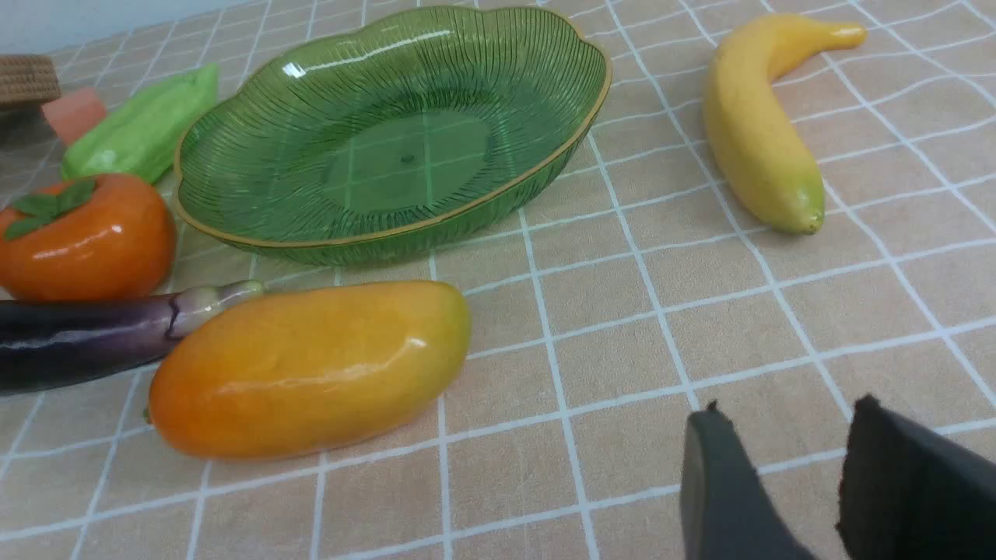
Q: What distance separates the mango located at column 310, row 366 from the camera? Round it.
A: around 25 cm
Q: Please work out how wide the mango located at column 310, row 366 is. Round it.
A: around 6 cm
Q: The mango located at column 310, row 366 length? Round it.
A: around 12 cm
